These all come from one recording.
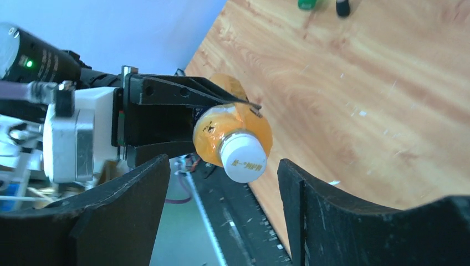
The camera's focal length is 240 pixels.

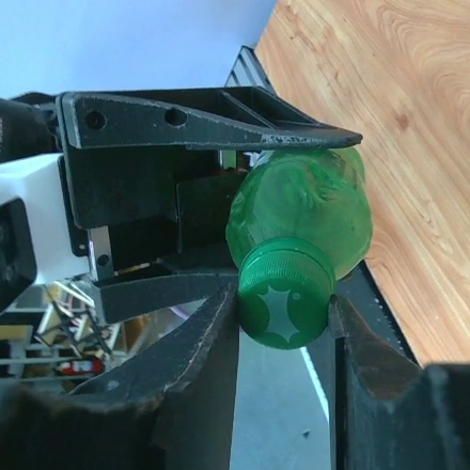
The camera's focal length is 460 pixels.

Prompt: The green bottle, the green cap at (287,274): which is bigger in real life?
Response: green bottle

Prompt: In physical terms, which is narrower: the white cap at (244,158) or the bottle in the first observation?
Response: white cap

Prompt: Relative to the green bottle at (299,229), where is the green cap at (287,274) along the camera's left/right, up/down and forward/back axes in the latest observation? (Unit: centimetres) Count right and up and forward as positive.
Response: (-0.4, -1.4, -3.1)

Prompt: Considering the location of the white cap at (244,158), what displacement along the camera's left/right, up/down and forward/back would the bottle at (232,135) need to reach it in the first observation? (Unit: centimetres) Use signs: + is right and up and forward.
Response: (0.8, -1.5, -1.2)

